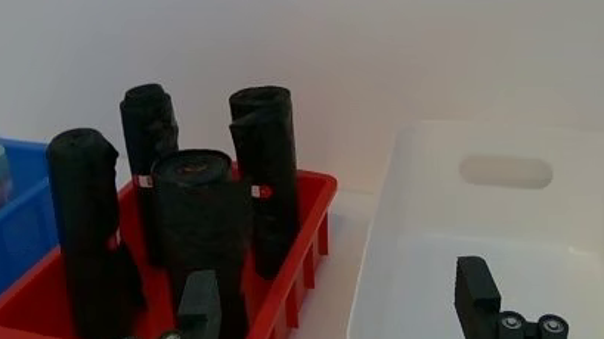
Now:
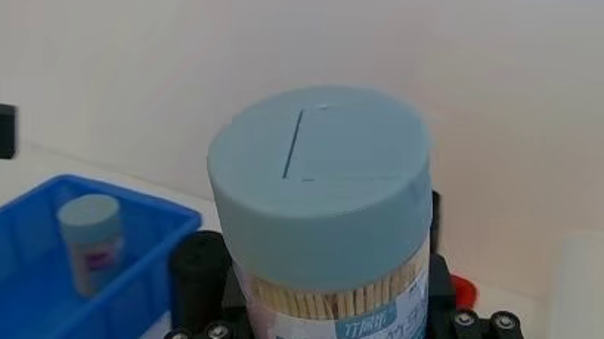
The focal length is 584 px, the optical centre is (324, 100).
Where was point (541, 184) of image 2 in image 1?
[389, 93]
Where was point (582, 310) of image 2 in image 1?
[427, 188]
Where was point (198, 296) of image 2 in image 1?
[77, 176]
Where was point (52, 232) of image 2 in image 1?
out of view
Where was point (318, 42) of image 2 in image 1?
out of view
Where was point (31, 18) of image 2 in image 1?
out of view
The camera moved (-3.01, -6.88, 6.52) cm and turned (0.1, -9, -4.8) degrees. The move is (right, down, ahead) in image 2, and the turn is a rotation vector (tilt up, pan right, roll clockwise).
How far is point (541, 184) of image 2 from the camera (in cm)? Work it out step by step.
Match in image 1: (389, 93)
Lens distortion: small
With the camera's turn undone = (389, 93) rotated by (-0.1, 9, 4.8) degrees = (485, 103)
Parallax in y = 103 - 184 = -81 px
Pixels from centre = 103 - 100 = 3 px
Depth = (focal length * move down - pixels from centre * move ahead) / parallax = (584 * (-6.88) - 3 * 6.52) / (-81) = (-4017.92 - 19.56) / (-81) = -4037.48 / (-81) = 49.8 cm
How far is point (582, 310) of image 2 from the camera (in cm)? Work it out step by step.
Match in image 1: (427, 188)
Lens distortion: small
With the camera's turn undone = (427, 188) rotated by (-0.1, 9, 4.8) degrees = (517, 205)
Parallax in y = 205 - 310 = -105 px
Pixels from centre = 205 - 100 = 105 px
Depth = (focal length * move down - pixels from centre * move ahead) / parallax = (584 * (-6.88) - 105 * 6.52) / (-105) = (-4017.92 - 684.6) / (-105) = -4702.52 / (-105) = 44.8 cm
